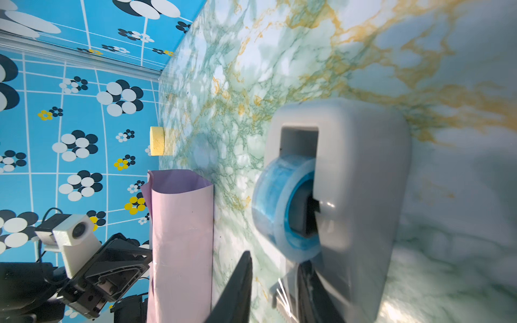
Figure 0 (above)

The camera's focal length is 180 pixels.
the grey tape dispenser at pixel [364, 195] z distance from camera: 7.0 cm.
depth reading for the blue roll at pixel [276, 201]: 7.3 cm.
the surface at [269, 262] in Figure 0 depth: 17.9 cm.
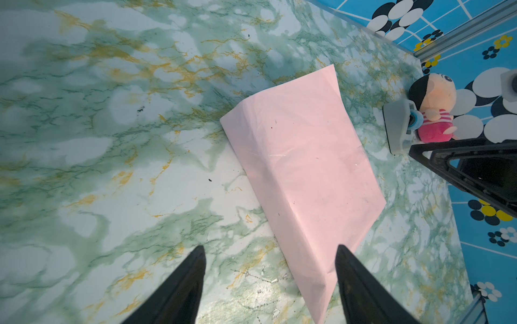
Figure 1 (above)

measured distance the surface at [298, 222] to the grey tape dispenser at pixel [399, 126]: 37.2 cm.
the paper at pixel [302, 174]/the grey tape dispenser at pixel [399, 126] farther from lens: The grey tape dispenser.
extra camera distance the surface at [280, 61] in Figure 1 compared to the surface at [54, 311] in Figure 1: 16.3 cm.
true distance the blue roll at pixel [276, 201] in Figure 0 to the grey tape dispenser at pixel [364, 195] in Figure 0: 3.4 cm.
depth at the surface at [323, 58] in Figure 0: 12.6 cm.
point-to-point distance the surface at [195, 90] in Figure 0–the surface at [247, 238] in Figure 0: 28.8 cm.
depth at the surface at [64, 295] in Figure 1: 15.4 cm.
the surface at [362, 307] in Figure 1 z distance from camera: 7.0 cm.
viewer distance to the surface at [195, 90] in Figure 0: 35.7 cm.
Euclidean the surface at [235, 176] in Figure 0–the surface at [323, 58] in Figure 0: 16.1 cm.
